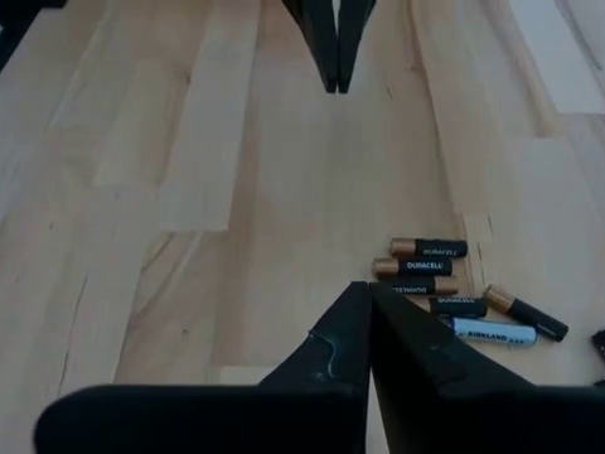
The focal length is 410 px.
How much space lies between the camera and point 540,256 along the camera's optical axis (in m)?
0.232

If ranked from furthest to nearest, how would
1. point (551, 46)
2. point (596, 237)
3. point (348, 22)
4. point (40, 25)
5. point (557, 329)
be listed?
point (40, 25)
point (551, 46)
point (596, 237)
point (557, 329)
point (348, 22)

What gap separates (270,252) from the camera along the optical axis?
240mm

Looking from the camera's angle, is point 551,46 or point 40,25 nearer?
point 551,46

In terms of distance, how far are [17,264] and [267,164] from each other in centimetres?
15.7

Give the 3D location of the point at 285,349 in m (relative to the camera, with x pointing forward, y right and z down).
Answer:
(0.209, -0.008, 0.062)

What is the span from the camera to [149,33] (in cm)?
35.7

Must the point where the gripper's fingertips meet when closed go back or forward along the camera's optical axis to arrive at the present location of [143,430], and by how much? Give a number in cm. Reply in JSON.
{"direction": "back", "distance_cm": 7.1}

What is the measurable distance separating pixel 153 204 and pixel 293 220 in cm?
8.8

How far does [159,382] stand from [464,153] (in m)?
0.232

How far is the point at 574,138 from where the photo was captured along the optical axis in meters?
0.281

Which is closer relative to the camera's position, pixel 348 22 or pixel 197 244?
pixel 348 22

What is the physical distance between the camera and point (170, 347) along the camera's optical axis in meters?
0.212

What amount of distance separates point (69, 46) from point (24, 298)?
0.227m

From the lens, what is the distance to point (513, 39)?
0.342 m

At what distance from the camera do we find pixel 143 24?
1.194 feet

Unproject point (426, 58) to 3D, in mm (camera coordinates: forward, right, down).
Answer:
(331, 101, -137)

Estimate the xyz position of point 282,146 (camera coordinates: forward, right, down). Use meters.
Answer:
(0.283, -0.013, -0.055)

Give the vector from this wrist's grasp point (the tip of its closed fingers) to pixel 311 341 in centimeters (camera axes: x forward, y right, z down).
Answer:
(-3.6, -1.5, 0.1)

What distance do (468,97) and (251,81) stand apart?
6.52 inches

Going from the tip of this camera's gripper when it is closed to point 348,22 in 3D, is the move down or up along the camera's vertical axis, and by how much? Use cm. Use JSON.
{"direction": "up", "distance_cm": 10.2}

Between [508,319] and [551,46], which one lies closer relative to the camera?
[508,319]

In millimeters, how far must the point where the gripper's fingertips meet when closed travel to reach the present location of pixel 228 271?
138

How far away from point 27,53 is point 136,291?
0.250m

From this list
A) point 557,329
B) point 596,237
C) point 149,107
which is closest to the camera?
point 557,329

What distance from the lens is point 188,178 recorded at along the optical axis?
27.1cm

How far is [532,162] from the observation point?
0.885ft
